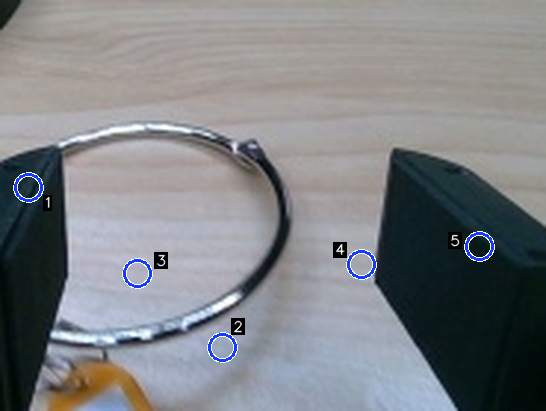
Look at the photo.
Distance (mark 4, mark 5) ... 0.086 m.
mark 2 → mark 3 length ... 0.031 m.
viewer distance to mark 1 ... 0.087 m.
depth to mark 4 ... 0.169 m.
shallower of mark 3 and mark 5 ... Mark 5.
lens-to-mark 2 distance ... 0.154 m.
